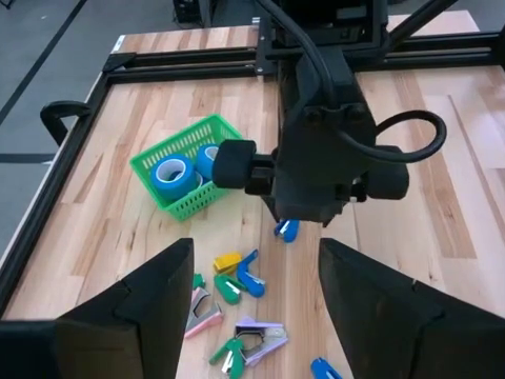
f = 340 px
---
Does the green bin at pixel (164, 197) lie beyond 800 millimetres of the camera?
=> No
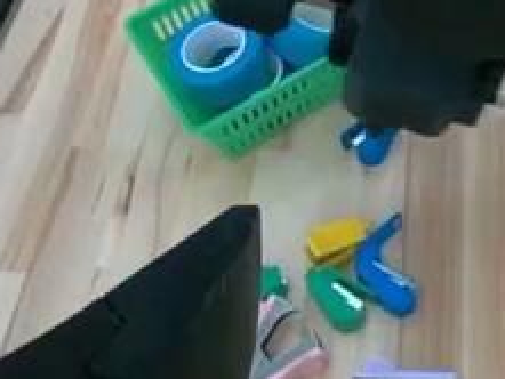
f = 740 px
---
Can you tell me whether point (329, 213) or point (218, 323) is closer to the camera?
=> Point (218, 323)
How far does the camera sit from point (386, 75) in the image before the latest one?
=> ~626 millimetres
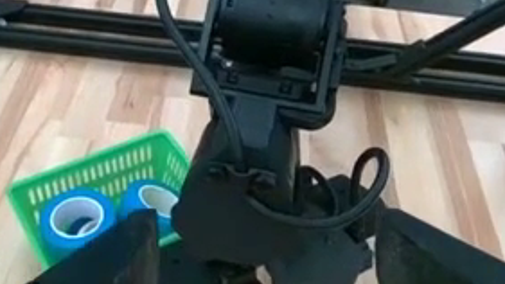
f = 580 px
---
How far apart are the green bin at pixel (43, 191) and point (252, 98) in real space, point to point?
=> ~253 millimetres
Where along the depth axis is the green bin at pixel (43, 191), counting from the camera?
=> ~487 millimetres
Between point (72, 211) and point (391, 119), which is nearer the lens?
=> Point (72, 211)
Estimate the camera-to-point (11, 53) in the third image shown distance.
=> ~683 millimetres
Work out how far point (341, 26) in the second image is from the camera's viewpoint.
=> ~337 millimetres
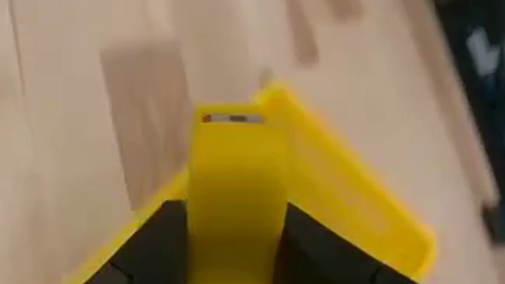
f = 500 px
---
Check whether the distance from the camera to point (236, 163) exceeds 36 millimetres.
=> Yes
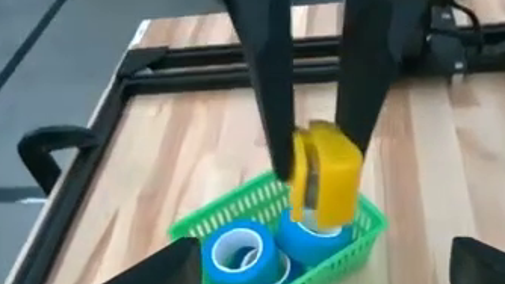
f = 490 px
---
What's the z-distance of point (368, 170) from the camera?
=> ~496 millimetres
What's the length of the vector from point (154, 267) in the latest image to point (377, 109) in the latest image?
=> ~80 millimetres
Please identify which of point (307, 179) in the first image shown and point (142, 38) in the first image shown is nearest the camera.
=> Point (307, 179) in the first image shown
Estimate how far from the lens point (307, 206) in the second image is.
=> ~454 millimetres
